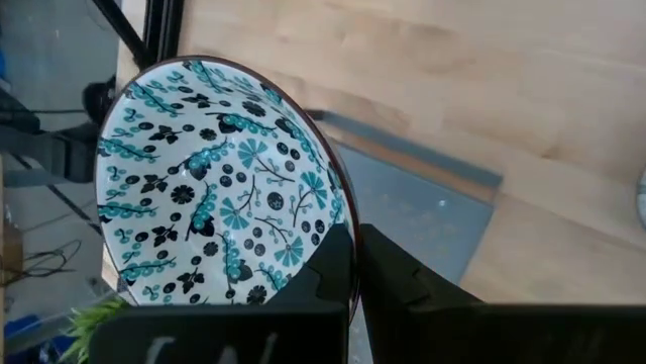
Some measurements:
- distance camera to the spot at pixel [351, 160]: 24.6 centimetres.
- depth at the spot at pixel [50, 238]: 260.8 centimetres.
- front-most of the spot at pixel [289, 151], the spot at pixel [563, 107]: The spot at pixel [289, 151].
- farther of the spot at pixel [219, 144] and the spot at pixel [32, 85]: The spot at pixel [32, 85].
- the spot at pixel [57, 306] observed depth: 263.5 centimetres.
